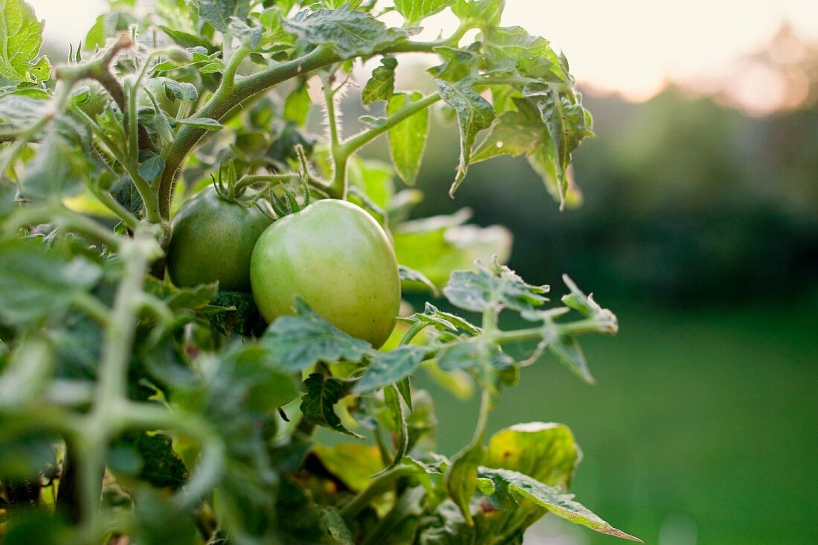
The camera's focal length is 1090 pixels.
Prompt: How much distance separates the camera from the green leaf located at (545, 500)? (in mm) Return JSON.
Response: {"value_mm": 443}

Prompt: Judging by the image, how wide do you think the green tomato located at (329, 269) is? (in mm) Return JSON.
Response: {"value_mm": 63}

Prompt: How long is it, the green leaf located at (545, 500)? (in mm) Return JSON.
Response: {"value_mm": 74}

